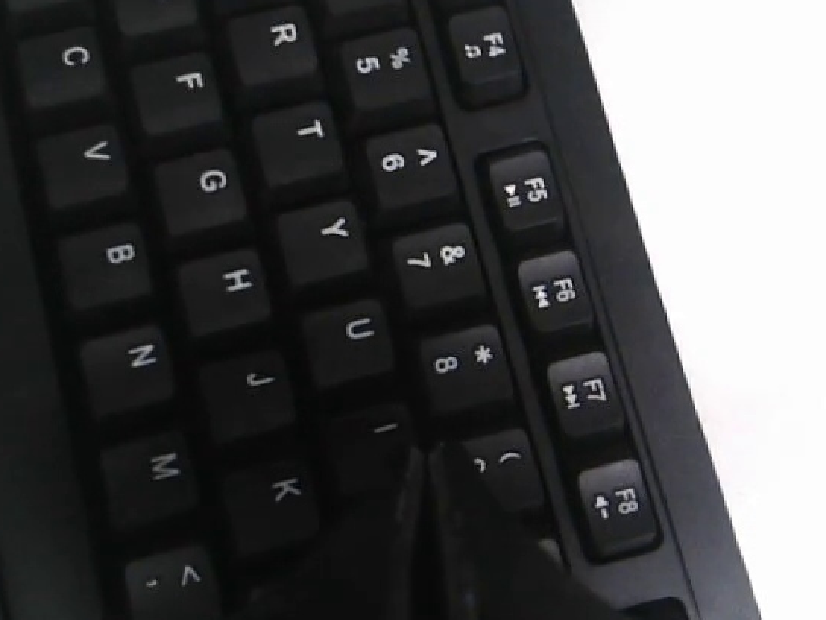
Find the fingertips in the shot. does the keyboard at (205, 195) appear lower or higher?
higher
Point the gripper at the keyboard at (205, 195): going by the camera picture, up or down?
up
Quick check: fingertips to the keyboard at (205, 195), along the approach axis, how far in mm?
33 mm
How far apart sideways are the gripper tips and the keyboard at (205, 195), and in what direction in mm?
38 mm left
